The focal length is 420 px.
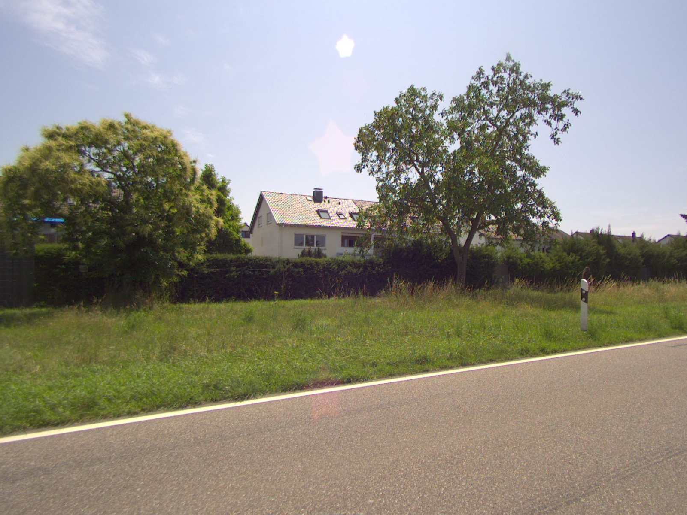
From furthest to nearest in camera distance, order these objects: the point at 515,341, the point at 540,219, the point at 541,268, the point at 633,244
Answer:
the point at 633,244 → the point at 541,268 → the point at 540,219 → the point at 515,341

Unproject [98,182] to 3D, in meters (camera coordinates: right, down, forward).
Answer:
(-6.11, -1.80, 10.61)

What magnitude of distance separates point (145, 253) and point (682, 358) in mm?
12624

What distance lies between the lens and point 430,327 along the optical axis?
8.56 m

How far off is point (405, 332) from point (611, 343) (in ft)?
13.2

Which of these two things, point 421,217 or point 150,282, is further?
point 421,217

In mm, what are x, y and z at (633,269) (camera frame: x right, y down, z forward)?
(20995, 816, 30530)

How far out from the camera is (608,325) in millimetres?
9751

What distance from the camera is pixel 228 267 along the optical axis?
55.8 feet

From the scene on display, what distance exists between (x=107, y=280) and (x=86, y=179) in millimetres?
5735

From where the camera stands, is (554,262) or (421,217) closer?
(421,217)

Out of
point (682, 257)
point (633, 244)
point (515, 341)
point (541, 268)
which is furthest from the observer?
point (682, 257)

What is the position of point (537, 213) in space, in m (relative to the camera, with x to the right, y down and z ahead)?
(9.20, -1.98, 19.97)

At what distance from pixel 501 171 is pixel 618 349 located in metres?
12.9

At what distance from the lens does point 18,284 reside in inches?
536

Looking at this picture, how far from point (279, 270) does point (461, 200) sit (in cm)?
868

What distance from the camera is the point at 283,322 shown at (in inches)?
360

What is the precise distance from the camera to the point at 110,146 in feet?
43.5

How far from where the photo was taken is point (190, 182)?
13.4 metres

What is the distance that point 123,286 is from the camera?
42.5 ft

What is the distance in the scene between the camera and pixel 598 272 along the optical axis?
2848 centimetres

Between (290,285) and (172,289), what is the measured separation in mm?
4728

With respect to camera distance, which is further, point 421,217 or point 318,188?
point 318,188
